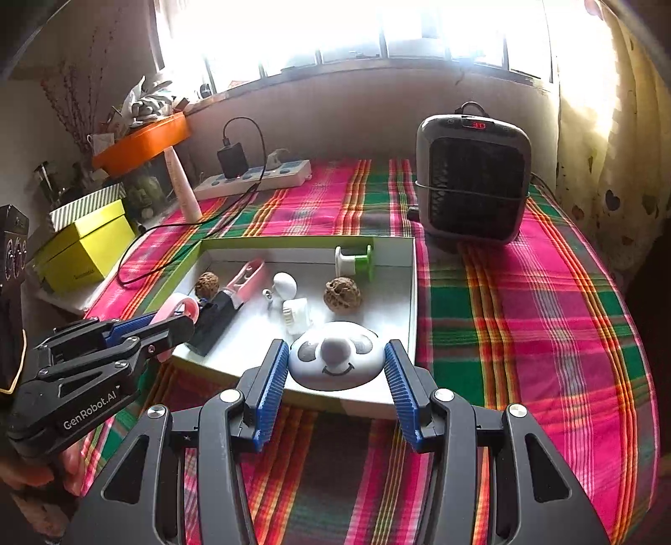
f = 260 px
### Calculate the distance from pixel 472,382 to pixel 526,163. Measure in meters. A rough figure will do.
0.19 meters

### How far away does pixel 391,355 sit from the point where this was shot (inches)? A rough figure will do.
4 inches

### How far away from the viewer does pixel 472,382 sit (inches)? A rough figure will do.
6 inches

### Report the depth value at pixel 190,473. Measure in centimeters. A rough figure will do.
13 centimeters

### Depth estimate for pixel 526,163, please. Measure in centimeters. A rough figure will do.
17 centimeters

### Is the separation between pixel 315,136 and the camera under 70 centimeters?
yes

